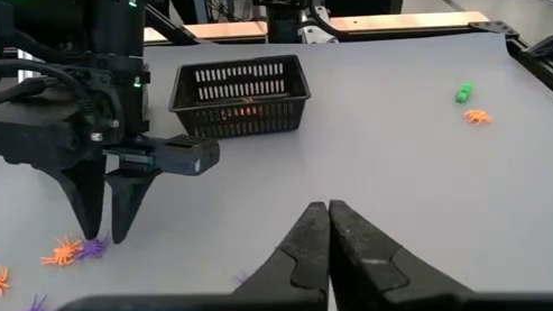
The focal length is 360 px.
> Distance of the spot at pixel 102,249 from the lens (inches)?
12.8 in from the camera.
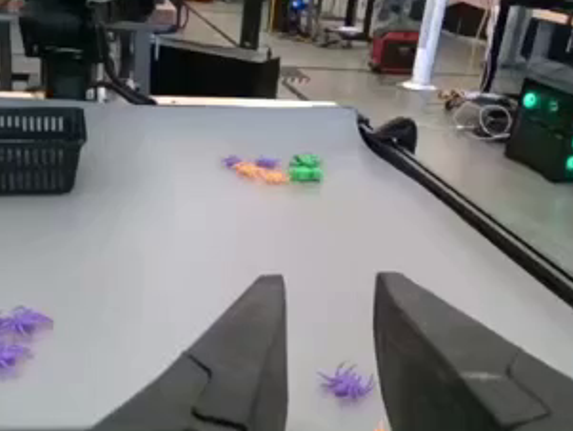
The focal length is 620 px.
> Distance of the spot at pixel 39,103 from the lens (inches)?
27.5 in from the camera.
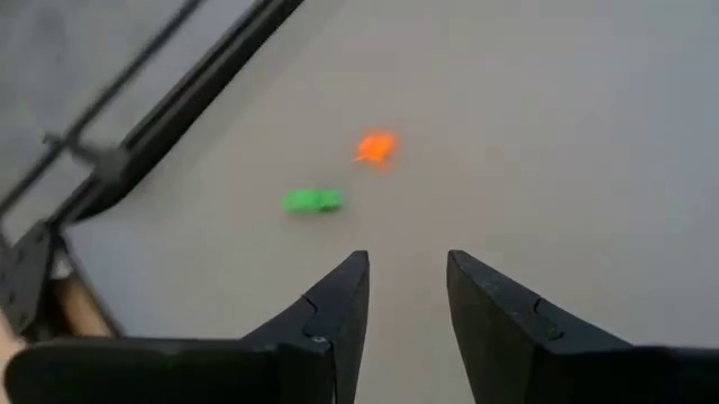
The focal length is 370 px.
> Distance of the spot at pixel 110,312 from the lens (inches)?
10.2 in from the camera.
